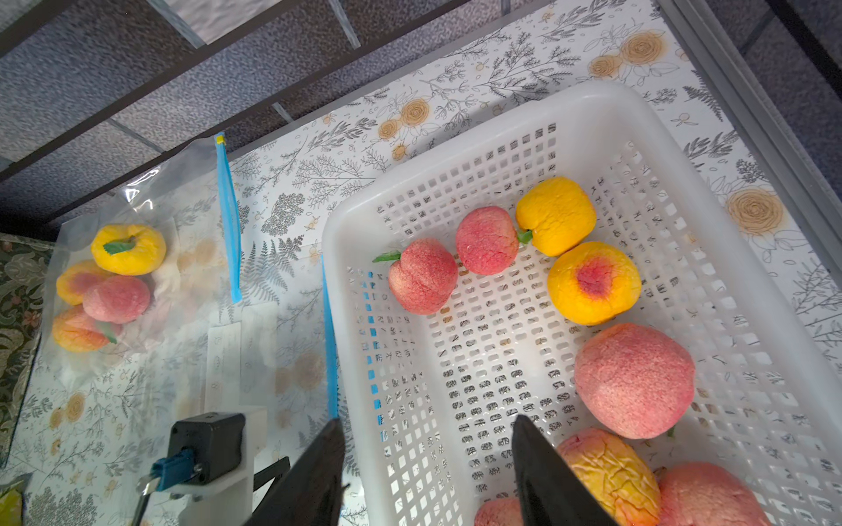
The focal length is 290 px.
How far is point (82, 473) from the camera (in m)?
0.41
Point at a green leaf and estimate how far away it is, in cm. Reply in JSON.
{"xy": [390, 256], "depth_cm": 29.2}
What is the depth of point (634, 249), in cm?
24.2
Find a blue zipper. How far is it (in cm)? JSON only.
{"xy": [223, 170], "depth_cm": 43.1}
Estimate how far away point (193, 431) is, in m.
0.18
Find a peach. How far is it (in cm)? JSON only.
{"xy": [636, 369], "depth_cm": 19.9}
